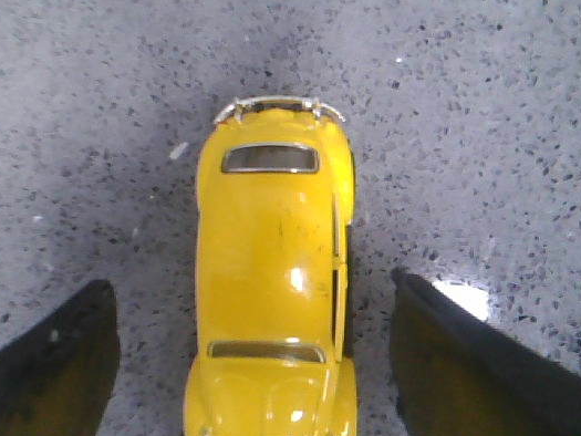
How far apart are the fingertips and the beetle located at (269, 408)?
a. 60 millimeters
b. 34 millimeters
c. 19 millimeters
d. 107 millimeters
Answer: c
